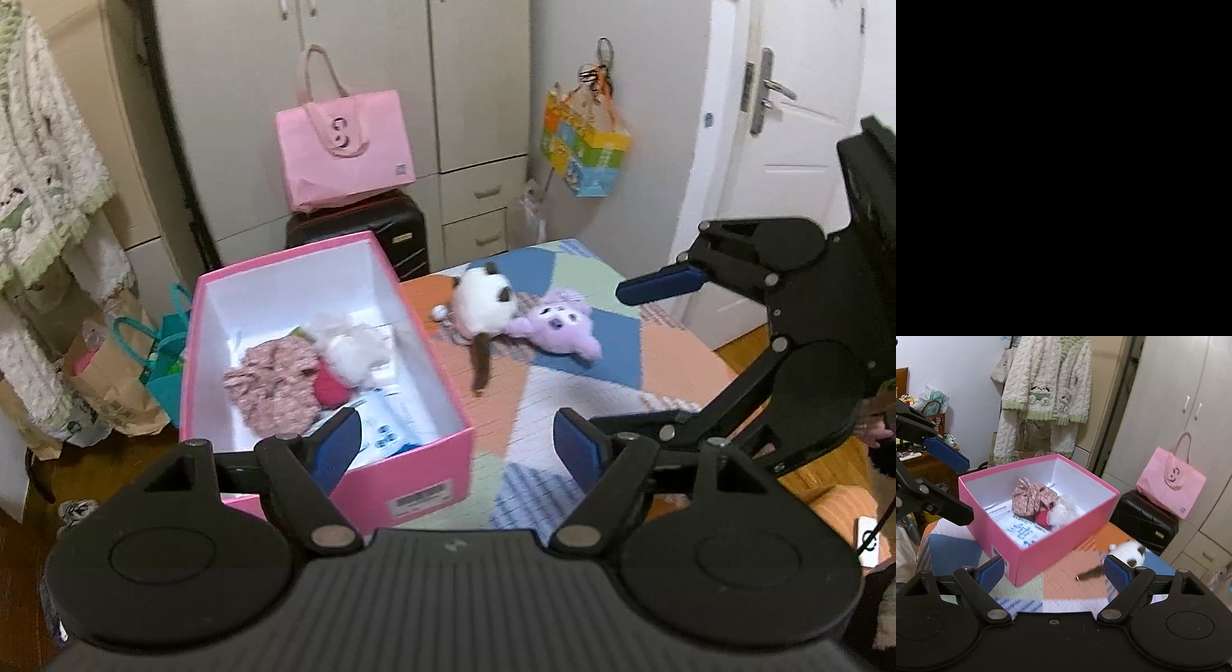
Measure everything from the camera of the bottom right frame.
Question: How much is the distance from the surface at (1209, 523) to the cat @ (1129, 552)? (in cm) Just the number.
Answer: 91.3

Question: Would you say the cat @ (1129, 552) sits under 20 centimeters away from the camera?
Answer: Nope

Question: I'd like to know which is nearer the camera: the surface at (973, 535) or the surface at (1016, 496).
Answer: surface at (973, 535)

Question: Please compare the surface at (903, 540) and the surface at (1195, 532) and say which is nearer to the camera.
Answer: surface at (903, 540)

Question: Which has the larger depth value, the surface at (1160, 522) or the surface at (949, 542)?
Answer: surface at (1160, 522)

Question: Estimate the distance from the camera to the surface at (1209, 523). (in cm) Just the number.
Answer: 89.6

